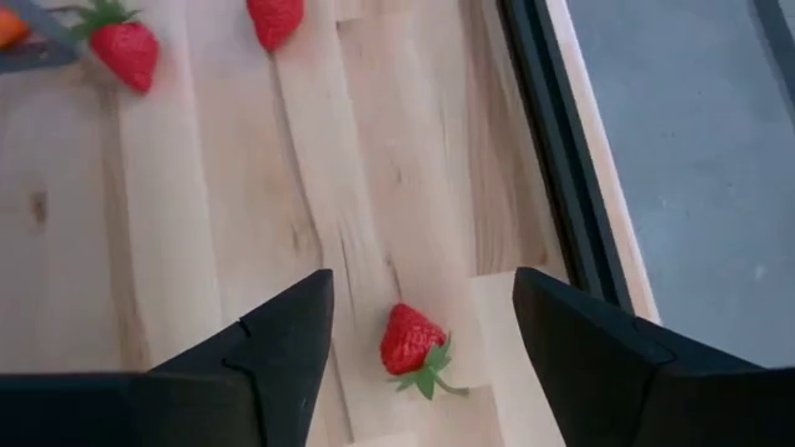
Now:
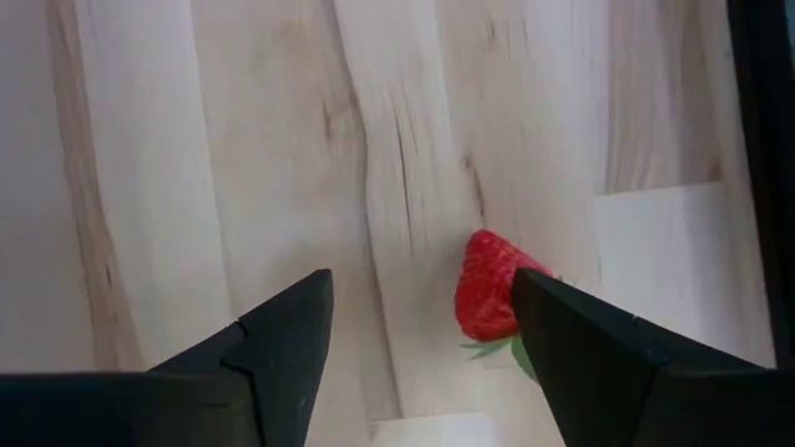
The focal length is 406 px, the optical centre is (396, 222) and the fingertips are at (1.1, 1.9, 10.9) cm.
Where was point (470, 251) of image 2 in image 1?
[391, 317]
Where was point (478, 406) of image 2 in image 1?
[406, 428]
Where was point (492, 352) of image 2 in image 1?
[410, 384]
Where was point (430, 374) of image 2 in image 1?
[370, 406]
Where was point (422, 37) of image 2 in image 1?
[355, 182]
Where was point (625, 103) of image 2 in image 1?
[484, 218]
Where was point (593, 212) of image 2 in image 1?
[469, 290]
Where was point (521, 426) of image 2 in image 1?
[442, 441]
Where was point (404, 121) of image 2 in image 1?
[345, 235]
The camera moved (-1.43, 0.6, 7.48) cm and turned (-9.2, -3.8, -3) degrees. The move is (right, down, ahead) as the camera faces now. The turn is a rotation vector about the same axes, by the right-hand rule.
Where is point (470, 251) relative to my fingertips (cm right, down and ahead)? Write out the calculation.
Match in image 1: (391, 317)
Lens distortion: small
Without the rotation = (391, 317) rotated by (9.2, 3.8, 3) degrees = (415, 251)
Shift in x = 415 - 470 = -55 px
Pixels from centre = 415 - 396 = 19 px
Depth = (focal length * move right - pixels from centre * move ahead) / shift = (406 * (-1.43) - 19 * 7.48) / (-55) = (-580.58 - 142.12) / (-55) = -722.7 / (-55) = 13.1 cm
Right of the camera = (x - centre x) * depth / focal length = (470 - 396) * 13.1 / 406 = 2.4 cm
Down from the camera = (y - centre y) * depth / focal length = (251 - 222) * 13.1 / 406 = 0.9 cm
Offset = (right, down, depth) - fingertips = (2.4, 0.9, 13.1) - (1.1, 1.9, 10.9) = (1.3, -1.0, 2.2) cm
Is that point where the fingertips would close? no
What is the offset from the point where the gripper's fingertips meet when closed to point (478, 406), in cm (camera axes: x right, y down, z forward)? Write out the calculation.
Match in image 1: (406, 428)
Lens distortion: small
Without the rotation = (406, 428) rotated by (9.2, 3.8, 3) degrees = (423, 353)
Shift in x = 423 - 478 = -55 px
Pixels from centre = 423 - 396 = 27 px
Depth = (focal length * move right - pixels from centre * move ahead) / shift = (406 * (-1.43) - 27 * 7.48) / (-55) = (-580.58 - 201.96) / (-55) = -782.54 / (-55) = 14.2 cm
Right of the camera = (x - centre x) * depth / focal length = (478 - 396) * 14.2 / 406 = 2.9 cm
Down from the camera = (y - centre y) * depth / focal length = (406 - 222) * 14.2 / 406 = 6.4 cm
Offset = (right, down, depth) - fingertips = (2.9, 6.4, 14.2) - (1.1, 1.9, 10.9) = (1.8, 4.5, 3.3) cm
Is that point where the fingertips would close? no
